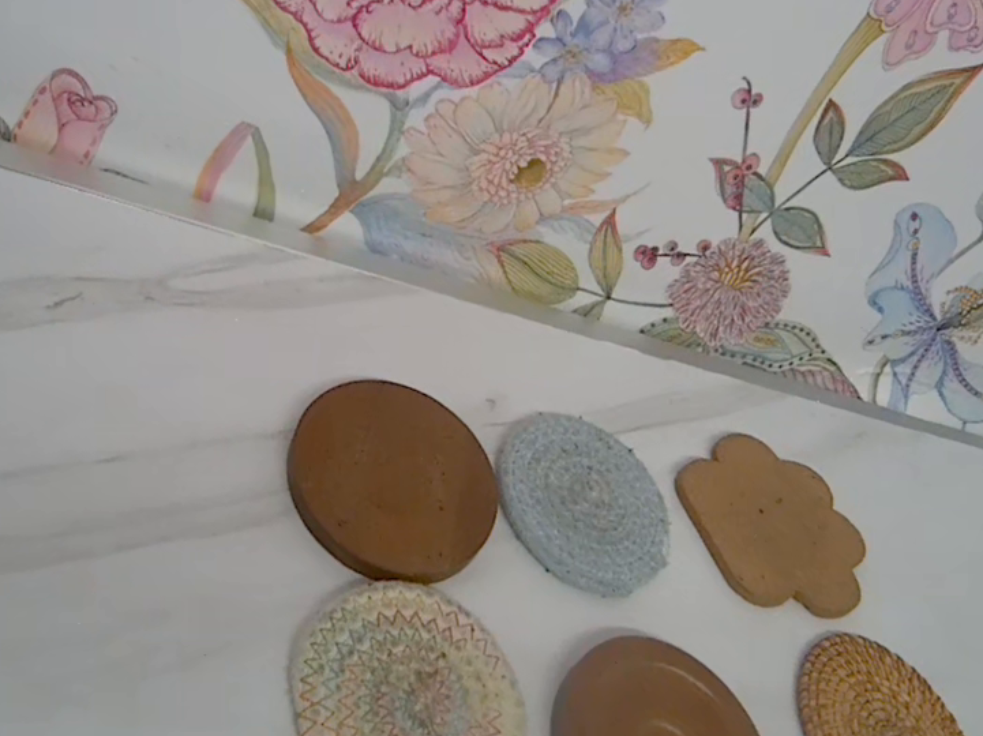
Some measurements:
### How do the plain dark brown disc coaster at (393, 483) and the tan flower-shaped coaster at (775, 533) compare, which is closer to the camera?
plain dark brown disc coaster

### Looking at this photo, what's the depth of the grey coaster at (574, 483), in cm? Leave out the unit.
50.2

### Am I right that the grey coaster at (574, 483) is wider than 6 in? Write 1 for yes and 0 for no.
0

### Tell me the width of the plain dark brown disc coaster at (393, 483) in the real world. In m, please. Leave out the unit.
0.106

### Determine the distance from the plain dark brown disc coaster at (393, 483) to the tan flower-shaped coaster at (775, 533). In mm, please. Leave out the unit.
238

